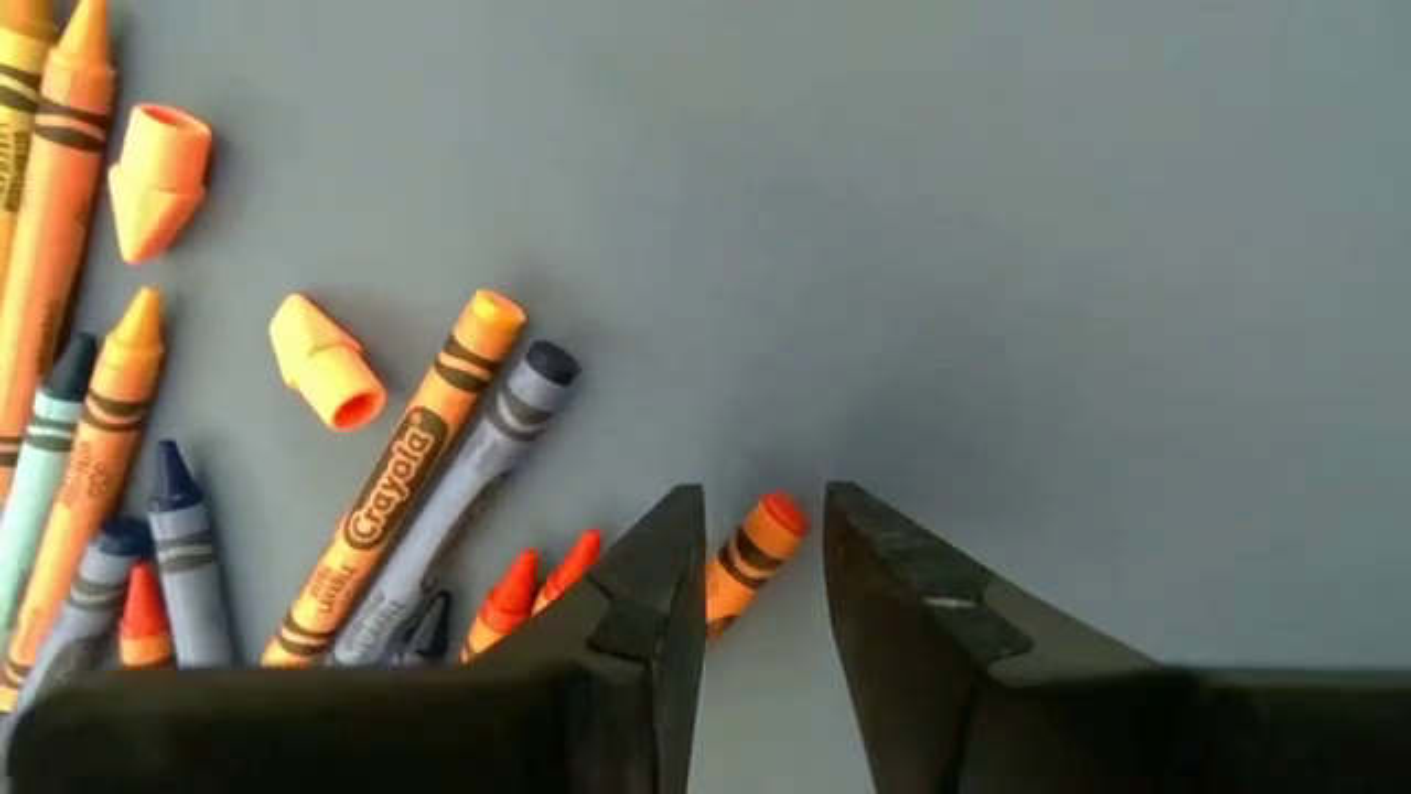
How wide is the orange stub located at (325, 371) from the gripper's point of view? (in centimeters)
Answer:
approximately 1.1 cm
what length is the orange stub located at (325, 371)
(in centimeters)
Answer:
approximately 2.3 cm
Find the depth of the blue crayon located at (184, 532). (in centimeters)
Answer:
approximately 12.7 cm
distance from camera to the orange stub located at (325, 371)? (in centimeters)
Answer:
approximately 11.2 cm
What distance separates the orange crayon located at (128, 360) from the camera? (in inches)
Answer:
approximately 4.8 in
